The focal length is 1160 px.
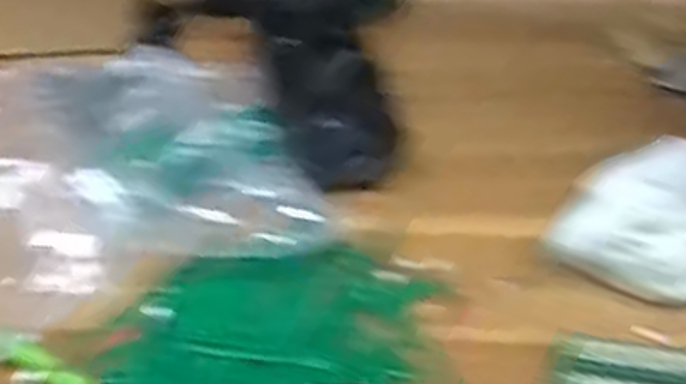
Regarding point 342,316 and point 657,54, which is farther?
point 657,54

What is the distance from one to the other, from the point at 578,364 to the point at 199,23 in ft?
0.830

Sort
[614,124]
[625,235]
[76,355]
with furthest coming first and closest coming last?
[614,124] > [625,235] > [76,355]

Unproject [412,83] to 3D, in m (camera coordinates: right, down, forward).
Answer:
(0.034, -0.053, 0.565)

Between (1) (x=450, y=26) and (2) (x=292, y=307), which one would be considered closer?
(2) (x=292, y=307)

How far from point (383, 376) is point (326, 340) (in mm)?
26

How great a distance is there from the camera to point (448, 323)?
48.0cm

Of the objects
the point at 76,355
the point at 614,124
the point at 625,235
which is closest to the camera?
the point at 76,355

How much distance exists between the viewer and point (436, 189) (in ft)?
1.732

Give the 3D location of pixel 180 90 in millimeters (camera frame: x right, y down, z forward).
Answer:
(-73, -46, 522)

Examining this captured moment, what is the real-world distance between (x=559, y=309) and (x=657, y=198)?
2.43 inches

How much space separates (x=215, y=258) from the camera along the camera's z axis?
0.471 metres

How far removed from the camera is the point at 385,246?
495mm

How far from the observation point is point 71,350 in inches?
17.32

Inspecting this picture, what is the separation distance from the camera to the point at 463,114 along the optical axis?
55.9cm

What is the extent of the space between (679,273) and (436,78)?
6.10 inches

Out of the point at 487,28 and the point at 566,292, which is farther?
the point at 487,28

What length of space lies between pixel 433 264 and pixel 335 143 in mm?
72

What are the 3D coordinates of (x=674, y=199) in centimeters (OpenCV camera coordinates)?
(13.7, 0.3, 48.7)

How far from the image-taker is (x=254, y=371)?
1.455 ft

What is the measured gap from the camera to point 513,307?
48.8 cm

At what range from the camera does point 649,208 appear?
488 millimetres
